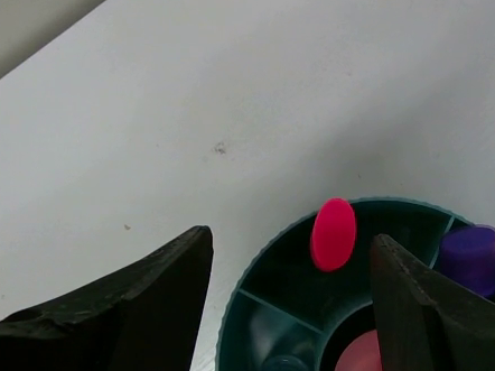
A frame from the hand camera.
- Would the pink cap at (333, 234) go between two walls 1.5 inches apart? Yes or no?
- Yes
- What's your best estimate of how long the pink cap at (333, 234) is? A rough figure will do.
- 1 inch or so.
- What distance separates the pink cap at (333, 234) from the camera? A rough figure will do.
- Somewhere near 7 inches.
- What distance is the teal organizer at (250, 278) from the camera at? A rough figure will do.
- About 8 inches.
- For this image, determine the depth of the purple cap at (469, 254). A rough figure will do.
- Approximately 7 inches.
